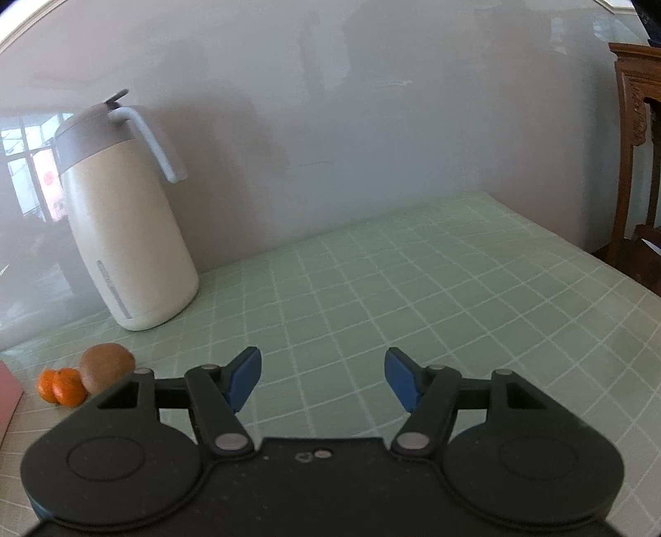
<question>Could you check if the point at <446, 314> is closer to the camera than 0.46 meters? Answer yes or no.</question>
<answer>yes</answer>
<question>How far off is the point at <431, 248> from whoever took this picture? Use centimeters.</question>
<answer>34.3</answer>
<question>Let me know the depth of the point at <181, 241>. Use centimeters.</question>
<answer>34.6</answer>
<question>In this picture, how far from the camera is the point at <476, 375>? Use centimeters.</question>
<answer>18.6</answer>
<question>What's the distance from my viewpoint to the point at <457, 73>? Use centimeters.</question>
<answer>38.0</answer>
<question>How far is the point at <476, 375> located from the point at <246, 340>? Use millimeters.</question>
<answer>198</answer>
